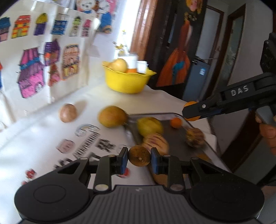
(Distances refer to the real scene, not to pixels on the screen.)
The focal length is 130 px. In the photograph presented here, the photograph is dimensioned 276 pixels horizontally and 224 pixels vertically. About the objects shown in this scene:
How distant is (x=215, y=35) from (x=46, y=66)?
8.507ft

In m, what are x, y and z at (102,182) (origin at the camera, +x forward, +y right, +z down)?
(0.064, -0.020, 0.035)

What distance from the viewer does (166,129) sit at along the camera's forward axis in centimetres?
35.2

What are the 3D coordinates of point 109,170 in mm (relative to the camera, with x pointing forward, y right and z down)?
(78, -20, 34)

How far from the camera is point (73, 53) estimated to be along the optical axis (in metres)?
0.306

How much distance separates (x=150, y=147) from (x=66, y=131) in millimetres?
193

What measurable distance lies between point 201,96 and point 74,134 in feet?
8.165

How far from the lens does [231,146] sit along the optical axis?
2.751 feet

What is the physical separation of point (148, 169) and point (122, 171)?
0.129 metres

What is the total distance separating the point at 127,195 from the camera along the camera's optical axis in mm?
52

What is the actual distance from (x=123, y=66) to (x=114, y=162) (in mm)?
369

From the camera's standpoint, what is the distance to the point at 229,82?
4.170 ft

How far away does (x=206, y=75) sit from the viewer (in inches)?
67.24

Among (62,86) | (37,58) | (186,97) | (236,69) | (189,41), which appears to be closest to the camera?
(37,58)

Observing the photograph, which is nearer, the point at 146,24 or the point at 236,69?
the point at 146,24

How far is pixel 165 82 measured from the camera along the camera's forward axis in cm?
100.8

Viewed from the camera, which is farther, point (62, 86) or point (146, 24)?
point (146, 24)

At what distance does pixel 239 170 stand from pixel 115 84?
0.940 metres

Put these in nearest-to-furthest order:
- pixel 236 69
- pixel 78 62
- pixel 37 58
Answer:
pixel 37 58 → pixel 78 62 → pixel 236 69

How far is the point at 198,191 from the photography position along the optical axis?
0.171ft

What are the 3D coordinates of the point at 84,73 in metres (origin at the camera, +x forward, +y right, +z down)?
(0.400, -0.191, -0.162)

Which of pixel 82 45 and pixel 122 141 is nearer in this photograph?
pixel 122 141

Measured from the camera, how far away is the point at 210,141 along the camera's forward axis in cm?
34.1
